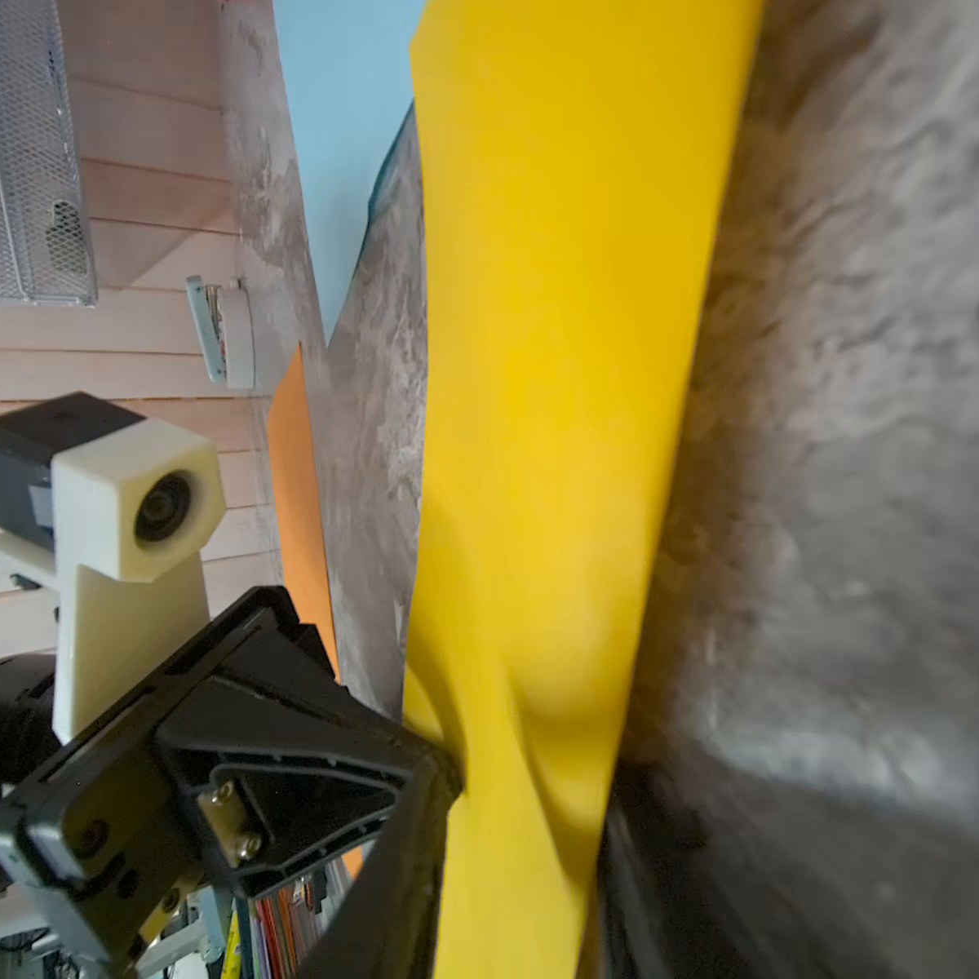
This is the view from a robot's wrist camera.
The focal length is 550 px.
Query: Is the paper at 561,339 at a distance of less than 3.8 cm from the tips of the gripper fingers? (yes/no)
Result: no
